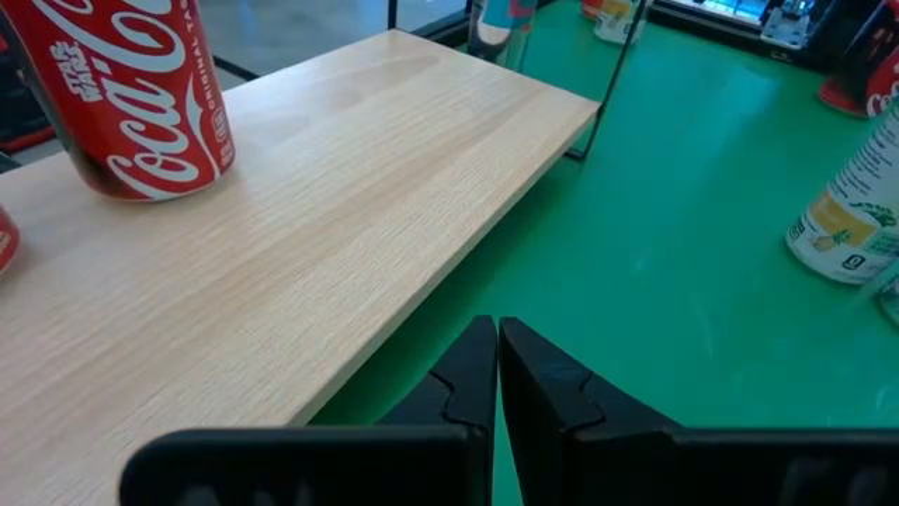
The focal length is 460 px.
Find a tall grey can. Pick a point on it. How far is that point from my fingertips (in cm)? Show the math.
Where the fingertips would meet: at (495, 337), depth ≈ 11.0 cm
Tall grey can: at (507, 27), depth ≈ 38.2 cm
Ahead = object depth − fingertip depth = 38.2 − 11.0 = 27.2 cm
Right of the fingertips ≈ 3.6 cm
Down from the fingertips ≈ -21.3 cm
Straight-line distance = √(ahead² + right² + down²) = √(27.2² + 3.6² + (-21.3)²) = 34.7 cm
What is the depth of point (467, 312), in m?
0.249
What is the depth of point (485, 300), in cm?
25.6
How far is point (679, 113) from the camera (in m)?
0.463
